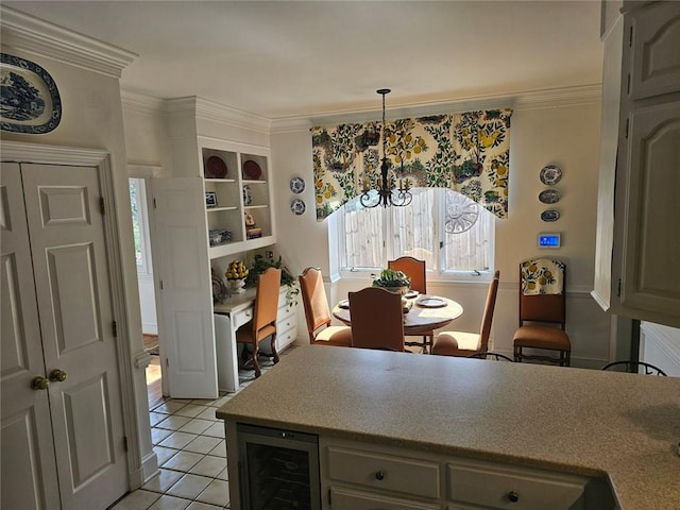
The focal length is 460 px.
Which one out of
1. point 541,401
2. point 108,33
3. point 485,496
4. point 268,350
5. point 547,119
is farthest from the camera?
point 268,350

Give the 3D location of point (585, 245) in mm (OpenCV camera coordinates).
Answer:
(2273, -83, 4219)

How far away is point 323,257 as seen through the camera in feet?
16.8

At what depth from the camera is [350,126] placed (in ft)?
15.5

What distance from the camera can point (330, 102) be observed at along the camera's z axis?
13.7ft

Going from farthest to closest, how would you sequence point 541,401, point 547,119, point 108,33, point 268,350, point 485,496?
point 268,350
point 547,119
point 108,33
point 541,401
point 485,496

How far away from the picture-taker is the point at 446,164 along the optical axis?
4.47m

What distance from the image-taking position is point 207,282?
12.6 feet

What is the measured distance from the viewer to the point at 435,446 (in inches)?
62.2

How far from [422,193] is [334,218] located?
1031 millimetres

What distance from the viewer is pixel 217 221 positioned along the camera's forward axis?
4.71m

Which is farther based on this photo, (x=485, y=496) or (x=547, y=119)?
(x=547, y=119)

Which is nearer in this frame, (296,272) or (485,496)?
(485,496)

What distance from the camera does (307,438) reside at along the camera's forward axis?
5.76ft

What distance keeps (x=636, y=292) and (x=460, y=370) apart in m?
0.87

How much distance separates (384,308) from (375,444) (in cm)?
170

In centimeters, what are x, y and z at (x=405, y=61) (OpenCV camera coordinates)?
(42, -125, 294)

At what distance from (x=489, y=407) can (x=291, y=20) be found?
1.95 metres

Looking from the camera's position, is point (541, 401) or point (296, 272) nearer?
point (541, 401)

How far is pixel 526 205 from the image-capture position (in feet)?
14.3

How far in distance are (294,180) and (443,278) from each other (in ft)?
6.39

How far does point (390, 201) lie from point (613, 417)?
3029 mm

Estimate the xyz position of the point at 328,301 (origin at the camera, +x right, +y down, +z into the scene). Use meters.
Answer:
(-0.13, 0.53, 5.23)
